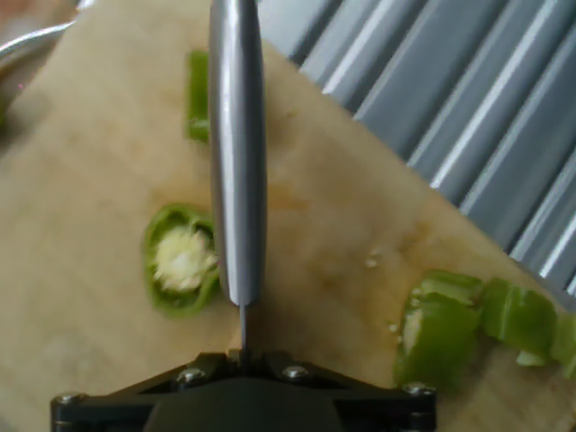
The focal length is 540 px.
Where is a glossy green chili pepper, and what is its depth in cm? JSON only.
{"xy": [178, 247], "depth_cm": 26.6}
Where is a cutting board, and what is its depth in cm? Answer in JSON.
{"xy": [4, 259], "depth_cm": 26.1}
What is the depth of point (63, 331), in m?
0.262
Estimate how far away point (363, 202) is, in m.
0.275
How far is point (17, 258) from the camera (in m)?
0.262
